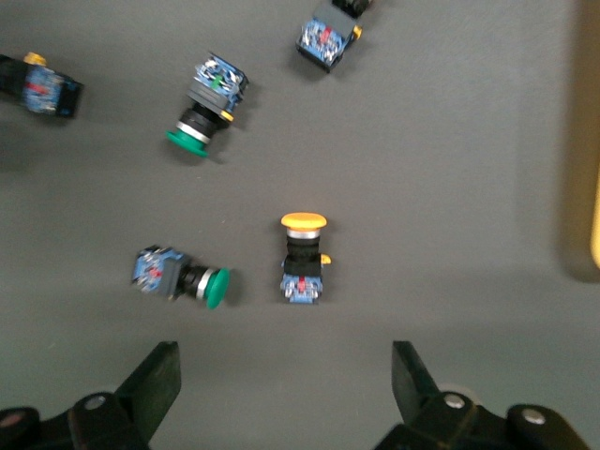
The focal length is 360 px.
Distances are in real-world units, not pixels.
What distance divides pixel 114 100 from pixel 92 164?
6.1 cm

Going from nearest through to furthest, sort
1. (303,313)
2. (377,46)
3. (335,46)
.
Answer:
(335,46) → (377,46) → (303,313)

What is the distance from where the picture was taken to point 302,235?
0.302m

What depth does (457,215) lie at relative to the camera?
1.074ft

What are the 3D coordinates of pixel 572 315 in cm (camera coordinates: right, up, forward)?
(25.6, -8.4, 34.0)

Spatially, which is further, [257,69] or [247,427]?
[247,427]

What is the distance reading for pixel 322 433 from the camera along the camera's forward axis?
0.369 m

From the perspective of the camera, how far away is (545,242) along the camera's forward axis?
0.328m

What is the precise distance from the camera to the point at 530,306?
0.340 m

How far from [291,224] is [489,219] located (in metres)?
0.181

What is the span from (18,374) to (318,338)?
0.306m

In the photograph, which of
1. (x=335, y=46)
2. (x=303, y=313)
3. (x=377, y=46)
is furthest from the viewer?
(x=303, y=313)

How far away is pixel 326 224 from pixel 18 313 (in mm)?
314

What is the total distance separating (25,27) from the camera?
30.7 cm

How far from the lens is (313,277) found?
0.310 meters

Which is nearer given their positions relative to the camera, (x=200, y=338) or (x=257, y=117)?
(x=257, y=117)

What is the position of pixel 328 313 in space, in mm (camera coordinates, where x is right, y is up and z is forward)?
(25, -83, 347)

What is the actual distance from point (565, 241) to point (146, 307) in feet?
1.300

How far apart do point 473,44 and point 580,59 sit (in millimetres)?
89

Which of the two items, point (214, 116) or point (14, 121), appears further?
point (14, 121)

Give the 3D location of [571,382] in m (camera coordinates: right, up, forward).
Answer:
(0.264, -0.154, 0.353)

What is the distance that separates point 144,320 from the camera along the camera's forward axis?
351 millimetres

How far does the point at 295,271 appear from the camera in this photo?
0.308 meters
